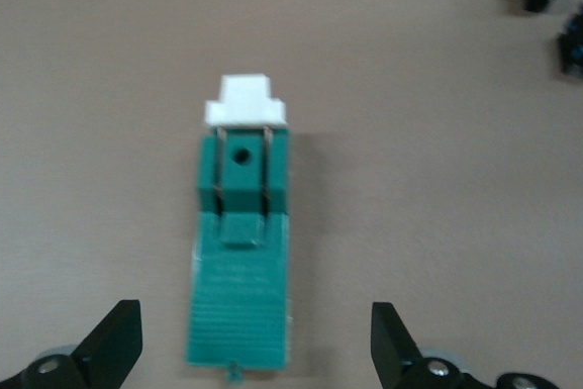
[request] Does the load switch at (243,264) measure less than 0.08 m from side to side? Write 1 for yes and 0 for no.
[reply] 1
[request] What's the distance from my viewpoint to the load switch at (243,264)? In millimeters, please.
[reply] Roughly 179 mm
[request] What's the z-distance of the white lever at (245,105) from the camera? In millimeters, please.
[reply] Roughly 192 mm
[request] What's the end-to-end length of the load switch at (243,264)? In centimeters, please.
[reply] Roughly 14.2 cm
